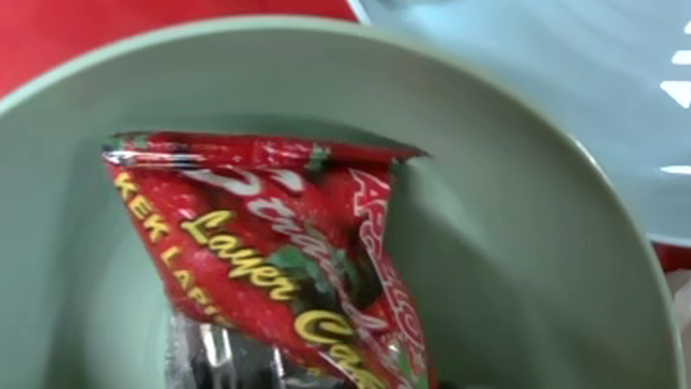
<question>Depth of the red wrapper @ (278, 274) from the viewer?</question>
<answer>8.2 centimeters</answer>
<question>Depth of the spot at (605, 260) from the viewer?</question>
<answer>8.4 centimeters</answer>
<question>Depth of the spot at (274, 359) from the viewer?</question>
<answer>8.4 centimeters</answer>
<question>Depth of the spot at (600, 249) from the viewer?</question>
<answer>8.4 centimeters</answer>
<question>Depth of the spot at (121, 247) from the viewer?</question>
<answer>11.0 centimeters</answer>
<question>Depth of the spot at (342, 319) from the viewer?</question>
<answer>8.1 centimeters</answer>
